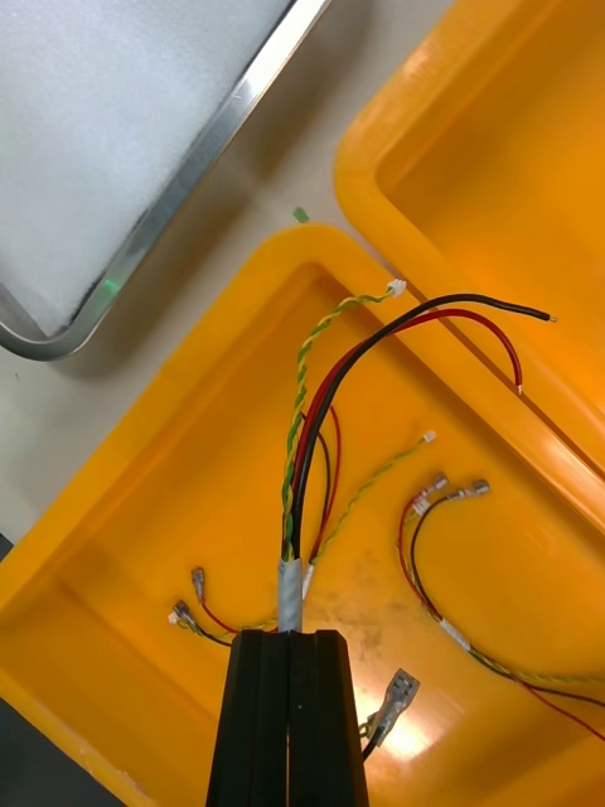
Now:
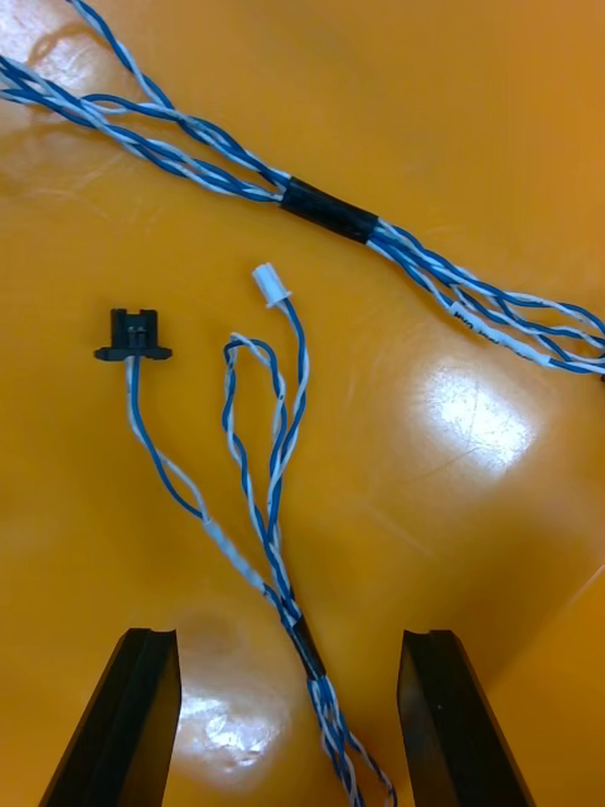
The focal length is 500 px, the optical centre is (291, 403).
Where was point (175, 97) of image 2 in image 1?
out of view
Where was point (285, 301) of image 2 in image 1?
out of view
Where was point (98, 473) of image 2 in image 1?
out of view
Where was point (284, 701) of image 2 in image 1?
out of view
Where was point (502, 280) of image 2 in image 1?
out of view
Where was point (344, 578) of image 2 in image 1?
out of view
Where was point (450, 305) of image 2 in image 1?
out of view
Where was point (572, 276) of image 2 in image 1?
out of view
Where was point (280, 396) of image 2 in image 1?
out of view
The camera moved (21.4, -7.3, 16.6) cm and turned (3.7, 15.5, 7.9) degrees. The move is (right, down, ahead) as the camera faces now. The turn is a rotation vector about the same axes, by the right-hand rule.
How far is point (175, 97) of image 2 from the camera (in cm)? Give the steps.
Match in image 1: out of view, so can't triangulate
Estimated depth ≈ 9.8 cm
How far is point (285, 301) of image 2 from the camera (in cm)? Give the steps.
Match in image 1: out of view, so can't triangulate
Estimated depth ≈ 10.6 cm
